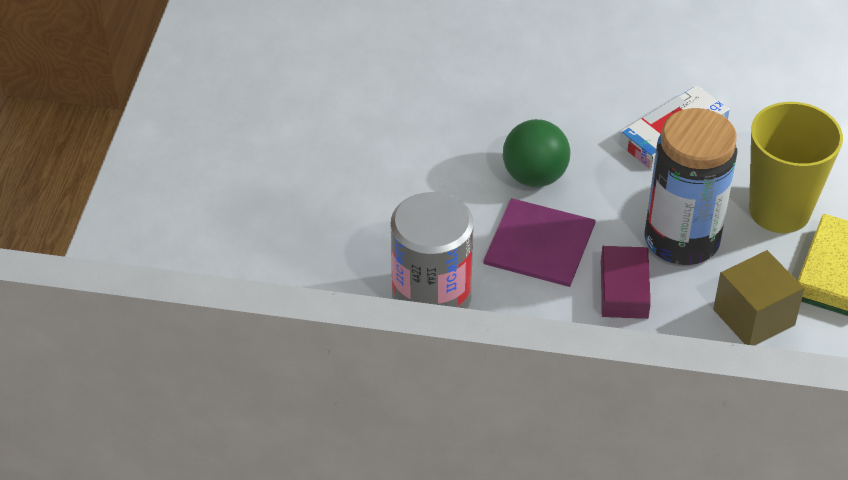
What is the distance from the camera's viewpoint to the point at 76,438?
0.96 meters

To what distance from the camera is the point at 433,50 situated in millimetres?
1861

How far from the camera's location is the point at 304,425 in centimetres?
91.2

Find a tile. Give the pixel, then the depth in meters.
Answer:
[539, 242], 1.671 meters

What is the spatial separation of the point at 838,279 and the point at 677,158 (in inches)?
7.86

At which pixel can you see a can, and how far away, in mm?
[432,250], 1528 mm

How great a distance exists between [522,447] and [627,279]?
2.419 ft

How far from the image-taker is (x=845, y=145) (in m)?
1.77

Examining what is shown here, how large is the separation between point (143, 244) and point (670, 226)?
503mm

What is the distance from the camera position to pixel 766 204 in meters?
1.66

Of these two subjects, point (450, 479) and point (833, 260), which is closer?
point (450, 479)

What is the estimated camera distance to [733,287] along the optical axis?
1571mm

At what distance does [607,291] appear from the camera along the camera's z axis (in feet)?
5.27

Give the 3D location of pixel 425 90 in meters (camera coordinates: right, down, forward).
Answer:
(0.002, -0.156, 1.820)

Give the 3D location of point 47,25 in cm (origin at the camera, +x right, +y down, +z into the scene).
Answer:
(-63.2, -36.0, 292.1)

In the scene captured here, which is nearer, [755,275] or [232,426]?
[232,426]

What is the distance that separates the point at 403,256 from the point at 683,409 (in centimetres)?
71.7

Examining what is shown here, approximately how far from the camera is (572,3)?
1.91 metres

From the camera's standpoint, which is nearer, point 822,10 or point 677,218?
point 677,218
